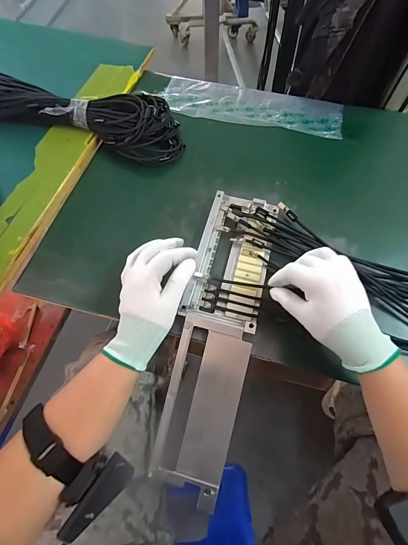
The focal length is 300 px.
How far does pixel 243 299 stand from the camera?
39.3cm

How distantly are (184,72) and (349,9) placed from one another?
183.9 cm

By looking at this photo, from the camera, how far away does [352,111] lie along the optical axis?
534 millimetres

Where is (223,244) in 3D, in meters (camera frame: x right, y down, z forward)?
(0.029, -0.042, 0.430)

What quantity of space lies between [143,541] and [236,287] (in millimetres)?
316

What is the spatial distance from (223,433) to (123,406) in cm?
12.5

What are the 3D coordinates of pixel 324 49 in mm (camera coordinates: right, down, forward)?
(198, -366, 460)

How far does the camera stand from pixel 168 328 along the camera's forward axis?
34.9cm

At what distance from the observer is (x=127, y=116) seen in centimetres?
46.9

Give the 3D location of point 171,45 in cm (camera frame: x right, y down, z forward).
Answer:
(-21.1, -151.0, 188.9)

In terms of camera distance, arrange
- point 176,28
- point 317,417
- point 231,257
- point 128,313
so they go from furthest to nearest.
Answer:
point 176,28 > point 317,417 > point 231,257 > point 128,313

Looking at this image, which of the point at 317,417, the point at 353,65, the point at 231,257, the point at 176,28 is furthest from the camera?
the point at 176,28

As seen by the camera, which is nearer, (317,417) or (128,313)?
(128,313)

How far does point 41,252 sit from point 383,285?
47.4cm

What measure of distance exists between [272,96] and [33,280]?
1.722 ft

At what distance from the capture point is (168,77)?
593 millimetres

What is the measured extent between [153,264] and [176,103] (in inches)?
14.49

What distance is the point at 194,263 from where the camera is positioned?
0.36 m

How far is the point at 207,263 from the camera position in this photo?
1.354 feet

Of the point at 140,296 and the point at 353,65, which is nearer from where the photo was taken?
the point at 140,296

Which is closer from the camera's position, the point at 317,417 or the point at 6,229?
the point at 6,229

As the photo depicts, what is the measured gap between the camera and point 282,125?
0.51 m

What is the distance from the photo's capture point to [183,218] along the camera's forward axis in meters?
0.46
